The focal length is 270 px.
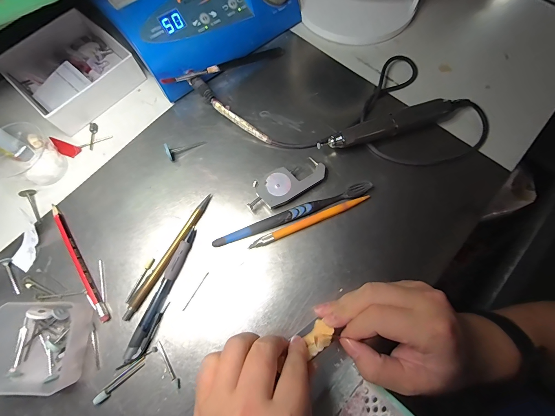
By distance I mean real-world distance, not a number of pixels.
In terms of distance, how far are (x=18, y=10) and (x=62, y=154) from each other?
0.162m

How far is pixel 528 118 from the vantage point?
0.359 m

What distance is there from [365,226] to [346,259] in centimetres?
4.2

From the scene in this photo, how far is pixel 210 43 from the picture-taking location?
1.089 ft

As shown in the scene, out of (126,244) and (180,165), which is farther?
(180,165)

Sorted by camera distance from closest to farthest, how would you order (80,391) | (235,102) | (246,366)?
(246,366), (80,391), (235,102)

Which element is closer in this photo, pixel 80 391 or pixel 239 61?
pixel 80 391

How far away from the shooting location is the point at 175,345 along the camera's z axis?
0.867 feet

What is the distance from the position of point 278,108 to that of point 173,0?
16.4 centimetres

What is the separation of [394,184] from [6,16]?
37.5cm

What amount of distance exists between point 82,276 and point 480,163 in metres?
0.455

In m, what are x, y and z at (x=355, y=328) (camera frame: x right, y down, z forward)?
(0.063, 0.097, 0.221)

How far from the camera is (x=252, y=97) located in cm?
35.3

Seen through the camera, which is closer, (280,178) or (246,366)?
(246,366)

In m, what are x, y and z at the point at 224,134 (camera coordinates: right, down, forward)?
(-0.066, -0.092, 0.342)

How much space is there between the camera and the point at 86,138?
1.129ft

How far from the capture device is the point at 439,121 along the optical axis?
0.348 metres

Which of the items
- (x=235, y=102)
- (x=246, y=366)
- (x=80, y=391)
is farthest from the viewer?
(x=235, y=102)

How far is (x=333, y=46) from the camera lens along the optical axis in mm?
379

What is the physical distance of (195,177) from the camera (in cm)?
32.1

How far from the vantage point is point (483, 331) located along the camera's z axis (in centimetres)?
25.1

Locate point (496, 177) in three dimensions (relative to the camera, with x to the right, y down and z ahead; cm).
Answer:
(25.1, -3.5, 31.4)

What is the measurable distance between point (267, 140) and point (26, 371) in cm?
33.2
